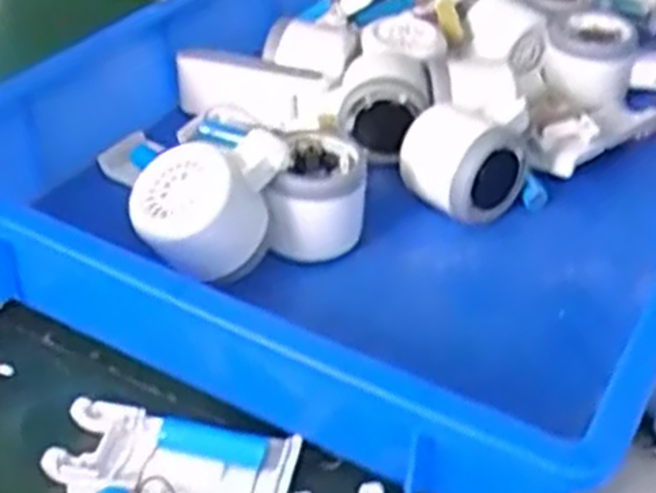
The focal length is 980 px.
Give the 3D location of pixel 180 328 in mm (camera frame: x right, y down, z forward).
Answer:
(-74, 41, 495)

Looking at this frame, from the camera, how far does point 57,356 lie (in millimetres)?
489

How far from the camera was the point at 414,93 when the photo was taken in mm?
587

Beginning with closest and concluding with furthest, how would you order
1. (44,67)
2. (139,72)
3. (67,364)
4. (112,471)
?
(112,471), (67,364), (44,67), (139,72)

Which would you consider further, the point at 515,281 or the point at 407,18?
the point at 407,18

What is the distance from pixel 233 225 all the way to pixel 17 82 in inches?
6.02

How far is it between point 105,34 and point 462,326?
0.277m

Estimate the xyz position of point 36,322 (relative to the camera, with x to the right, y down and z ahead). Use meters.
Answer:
(-0.148, 0.038, 0.503)

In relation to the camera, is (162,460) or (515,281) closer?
(162,460)

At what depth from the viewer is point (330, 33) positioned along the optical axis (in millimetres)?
637

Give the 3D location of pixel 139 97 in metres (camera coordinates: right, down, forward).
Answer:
(-0.120, -0.095, 0.623)

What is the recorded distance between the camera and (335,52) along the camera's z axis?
2.062ft

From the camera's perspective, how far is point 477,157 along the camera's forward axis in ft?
1.743

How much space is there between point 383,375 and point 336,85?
280mm

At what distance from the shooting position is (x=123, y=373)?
48.2 cm

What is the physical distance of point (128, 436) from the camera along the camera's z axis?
44.6 centimetres

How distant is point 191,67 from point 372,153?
13.1 centimetres

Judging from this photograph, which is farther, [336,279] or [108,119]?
[108,119]

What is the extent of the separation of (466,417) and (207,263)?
6.54 inches

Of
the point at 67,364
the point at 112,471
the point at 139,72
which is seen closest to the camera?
the point at 112,471

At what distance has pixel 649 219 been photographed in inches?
22.31

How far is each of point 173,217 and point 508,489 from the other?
19.9 cm

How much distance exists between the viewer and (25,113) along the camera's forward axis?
540 mm
